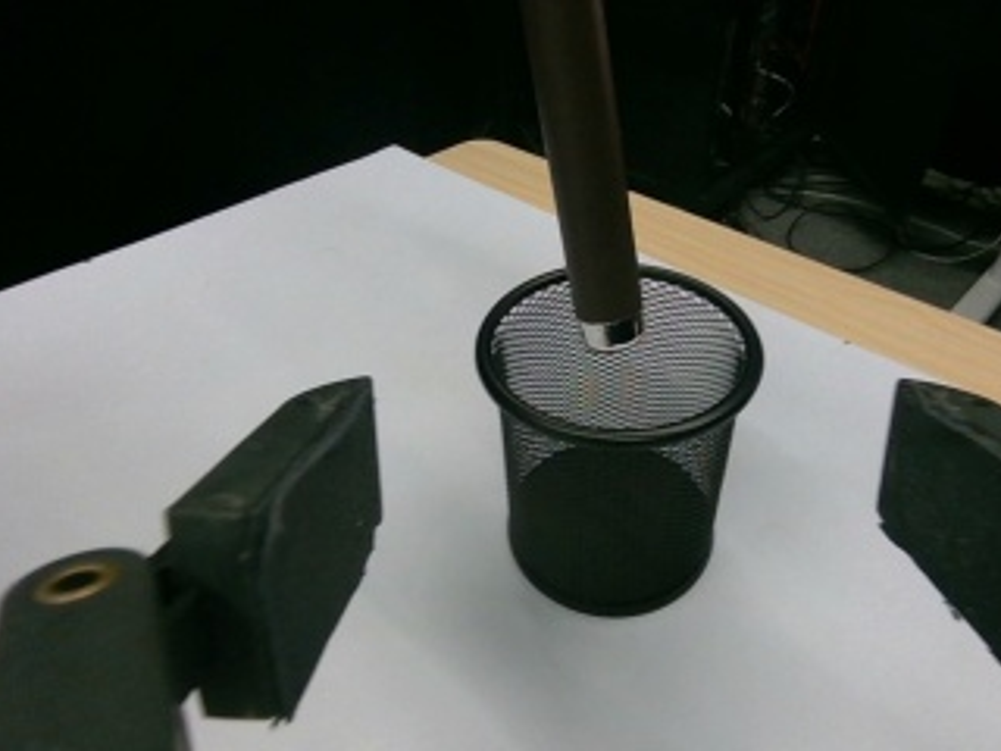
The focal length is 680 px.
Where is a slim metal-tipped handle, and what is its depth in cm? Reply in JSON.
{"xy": [564, 117], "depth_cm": 15.1}
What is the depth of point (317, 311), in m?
0.393
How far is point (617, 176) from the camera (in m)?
0.159
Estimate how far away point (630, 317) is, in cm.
17.5
